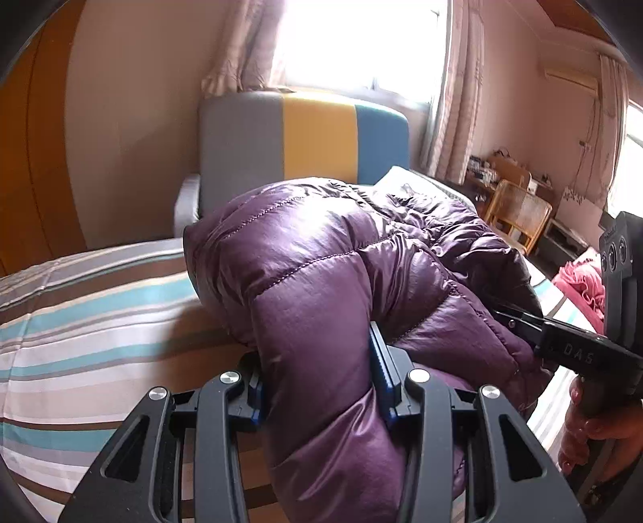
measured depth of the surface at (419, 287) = 14.3 cm
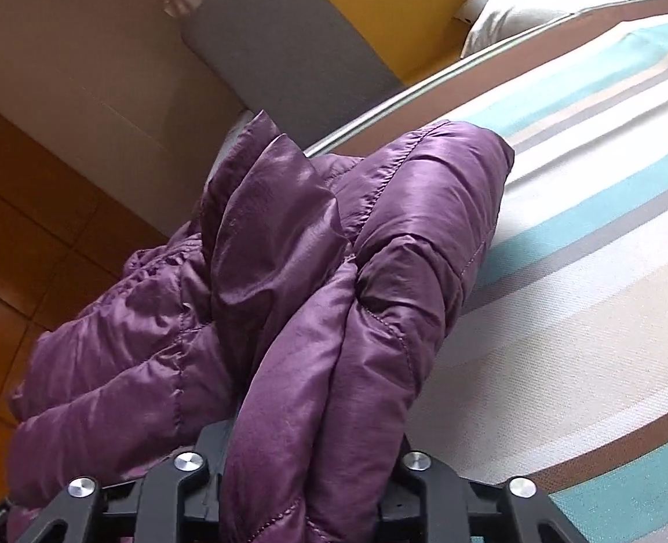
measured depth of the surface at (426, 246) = 9.8 cm
